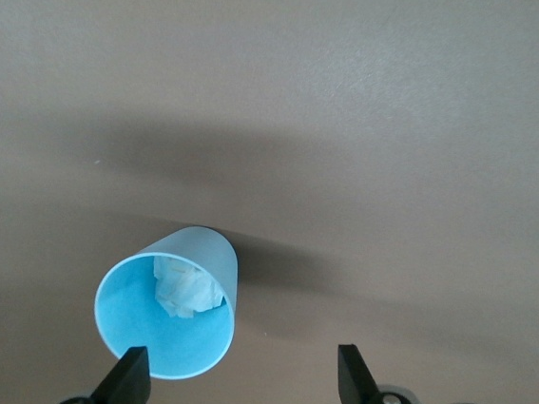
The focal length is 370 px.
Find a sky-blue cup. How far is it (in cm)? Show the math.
Location: (186, 347)
Endpoints: (95, 302), (235, 302)
Size in pixels = 235 - 95 = 140 px
Actual size ~ 7.9 cm
Depth = focal length * actual size / size in pixels = 370 * 7.9 / 140 = 20.9 cm
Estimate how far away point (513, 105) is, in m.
0.23
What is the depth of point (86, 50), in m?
0.24
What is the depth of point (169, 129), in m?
0.25
